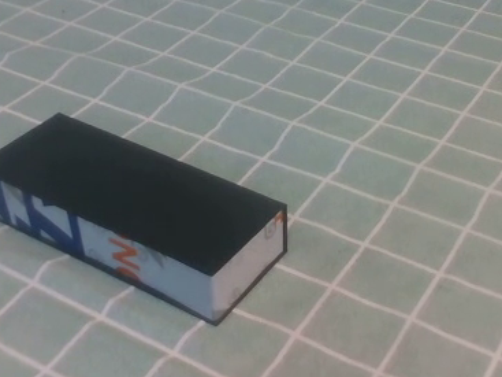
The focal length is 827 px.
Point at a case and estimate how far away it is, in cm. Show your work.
Position in the image: (140, 214)
Endpoints: (6, 147), (265, 272)
Size in the image = √((265 − 6)² + (272 − 147)²) = 288 px
True size ≈ 17.0 cm
Distance = focal length × true size / size in the image = 827 × 17.0 / 288 = 48.8 cm
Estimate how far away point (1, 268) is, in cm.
49.0
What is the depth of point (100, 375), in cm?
43.1
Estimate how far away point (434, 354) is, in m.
0.451
